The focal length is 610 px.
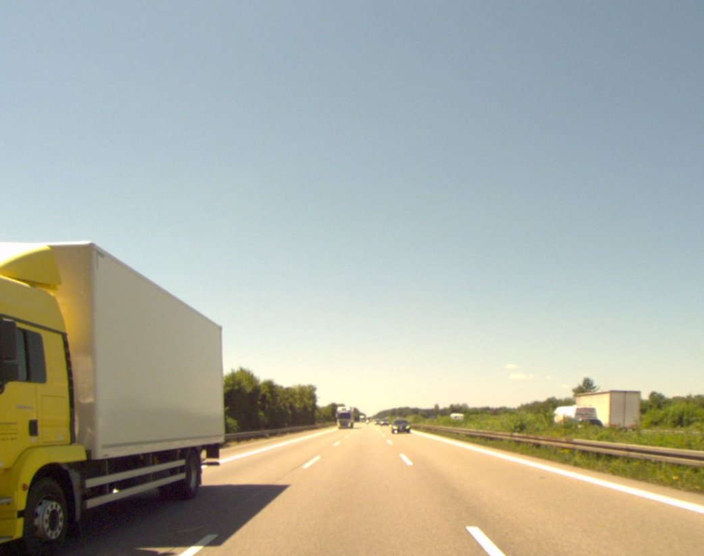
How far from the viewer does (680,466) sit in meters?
11.9

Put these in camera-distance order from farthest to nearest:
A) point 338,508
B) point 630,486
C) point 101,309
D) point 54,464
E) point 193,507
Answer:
point 630,486
point 193,507
point 338,508
point 101,309
point 54,464

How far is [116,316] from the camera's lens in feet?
29.8

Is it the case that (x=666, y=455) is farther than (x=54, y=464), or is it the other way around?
(x=666, y=455)

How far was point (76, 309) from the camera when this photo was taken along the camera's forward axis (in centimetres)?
838

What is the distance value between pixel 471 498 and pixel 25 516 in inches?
316

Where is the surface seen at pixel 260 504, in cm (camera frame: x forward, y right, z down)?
(1163, -187, 448)

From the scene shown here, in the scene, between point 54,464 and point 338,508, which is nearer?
point 54,464

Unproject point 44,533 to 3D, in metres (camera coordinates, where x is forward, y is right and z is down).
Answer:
(6.39, -3.43, 2.78)

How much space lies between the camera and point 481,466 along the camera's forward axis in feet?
60.6

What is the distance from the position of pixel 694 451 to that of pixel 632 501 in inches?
105

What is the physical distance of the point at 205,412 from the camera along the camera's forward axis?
13.3m

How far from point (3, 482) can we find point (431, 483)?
1036 cm

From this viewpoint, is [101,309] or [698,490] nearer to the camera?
[101,309]

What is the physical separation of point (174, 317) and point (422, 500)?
591cm

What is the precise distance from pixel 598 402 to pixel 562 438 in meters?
34.8

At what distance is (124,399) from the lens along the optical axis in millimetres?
8984

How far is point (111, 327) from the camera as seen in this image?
8.77 meters

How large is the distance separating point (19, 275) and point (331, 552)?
498cm

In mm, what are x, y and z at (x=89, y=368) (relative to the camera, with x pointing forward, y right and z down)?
(8197, -3515, 1230)

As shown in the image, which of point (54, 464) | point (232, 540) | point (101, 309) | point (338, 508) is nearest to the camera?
point (54, 464)

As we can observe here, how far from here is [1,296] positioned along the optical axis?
683 centimetres

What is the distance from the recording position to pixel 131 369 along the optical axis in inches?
368
